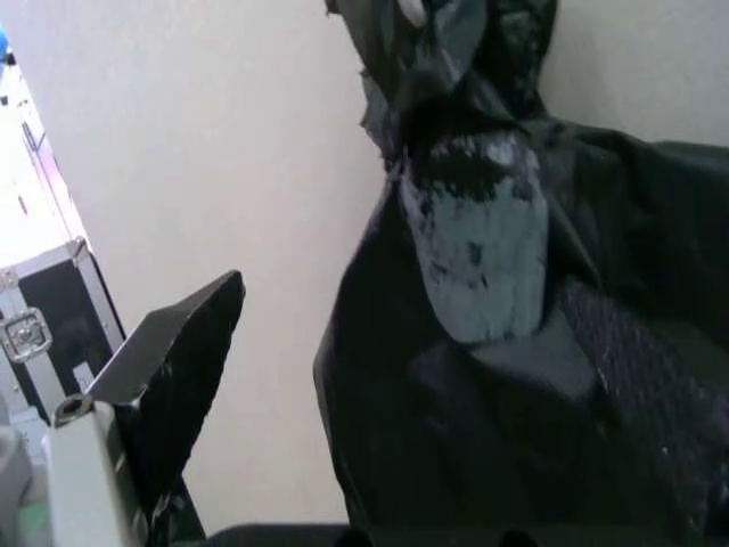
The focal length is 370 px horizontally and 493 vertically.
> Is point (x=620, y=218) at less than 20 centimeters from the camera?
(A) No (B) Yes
B
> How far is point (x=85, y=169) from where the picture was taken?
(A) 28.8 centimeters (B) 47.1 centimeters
B
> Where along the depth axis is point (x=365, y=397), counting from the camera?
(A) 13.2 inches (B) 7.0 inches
B
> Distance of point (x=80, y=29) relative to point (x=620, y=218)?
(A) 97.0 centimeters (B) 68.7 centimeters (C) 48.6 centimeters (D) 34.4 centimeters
C
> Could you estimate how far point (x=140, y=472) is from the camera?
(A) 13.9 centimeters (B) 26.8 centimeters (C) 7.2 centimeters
C
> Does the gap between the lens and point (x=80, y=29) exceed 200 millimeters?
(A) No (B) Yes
B
